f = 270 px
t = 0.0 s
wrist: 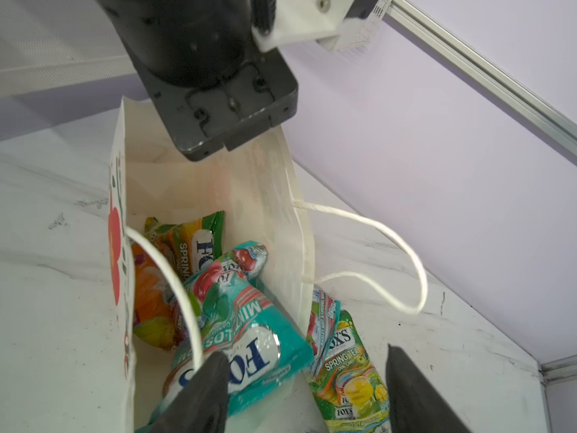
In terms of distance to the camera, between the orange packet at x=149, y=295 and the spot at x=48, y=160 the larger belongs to the spot at x=48, y=160.
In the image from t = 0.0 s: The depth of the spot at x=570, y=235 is 503 millimetres.
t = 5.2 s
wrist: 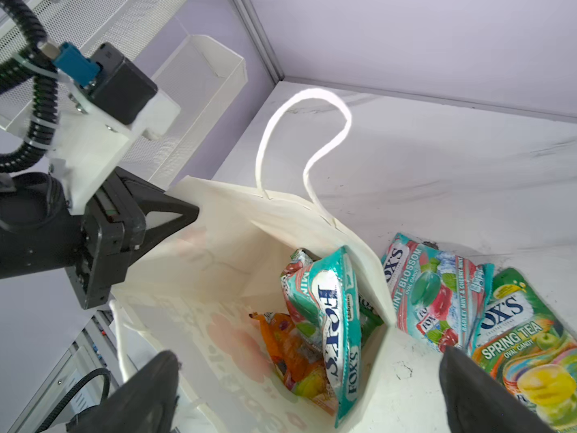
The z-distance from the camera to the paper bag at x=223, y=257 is 336 millimetres.
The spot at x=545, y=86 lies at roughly 407 millimetres from the camera.
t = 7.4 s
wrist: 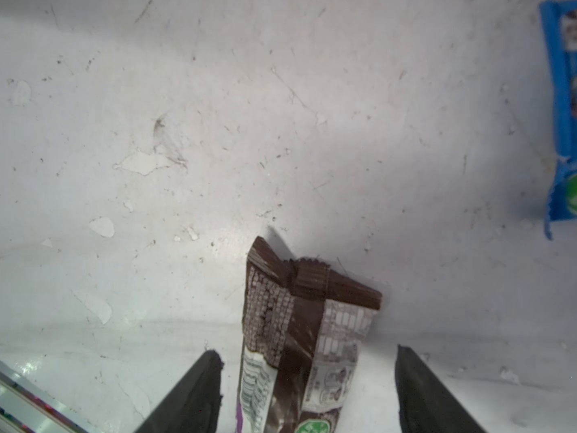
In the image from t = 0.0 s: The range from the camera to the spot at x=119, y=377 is 357 millimetres.
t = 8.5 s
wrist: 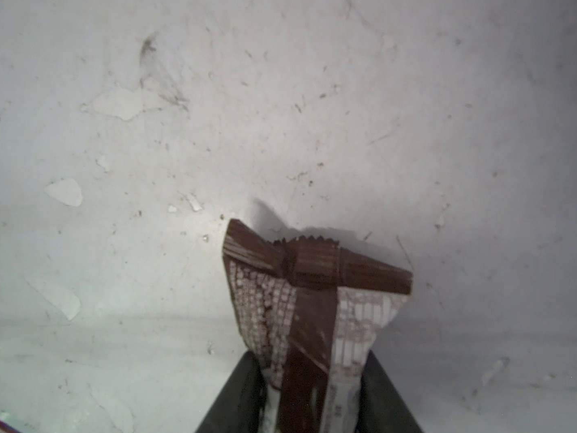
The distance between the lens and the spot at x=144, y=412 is 130 millimetres.
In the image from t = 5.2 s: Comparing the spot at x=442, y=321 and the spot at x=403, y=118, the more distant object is the spot at x=403, y=118.
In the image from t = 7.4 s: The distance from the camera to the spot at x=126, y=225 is 150 millimetres.
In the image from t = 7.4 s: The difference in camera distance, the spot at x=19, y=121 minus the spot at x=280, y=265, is 44 millimetres.
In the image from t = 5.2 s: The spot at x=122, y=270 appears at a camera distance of 194 millimetres.
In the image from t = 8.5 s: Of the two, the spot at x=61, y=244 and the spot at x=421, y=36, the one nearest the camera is the spot at x=421, y=36.
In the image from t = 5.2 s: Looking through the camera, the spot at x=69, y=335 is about 648 millimetres away.
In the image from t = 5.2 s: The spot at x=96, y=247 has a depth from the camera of 174 millimetres.
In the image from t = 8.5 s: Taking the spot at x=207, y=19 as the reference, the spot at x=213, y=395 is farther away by 31 millimetres.
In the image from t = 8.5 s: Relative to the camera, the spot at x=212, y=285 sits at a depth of 108 millimetres.
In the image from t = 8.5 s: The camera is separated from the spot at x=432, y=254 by 86 millimetres.
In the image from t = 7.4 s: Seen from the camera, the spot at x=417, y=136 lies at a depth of 100 millimetres.
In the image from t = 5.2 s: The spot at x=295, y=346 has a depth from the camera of 342 millimetres.
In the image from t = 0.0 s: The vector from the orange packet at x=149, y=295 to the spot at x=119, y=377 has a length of 138 millimetres.
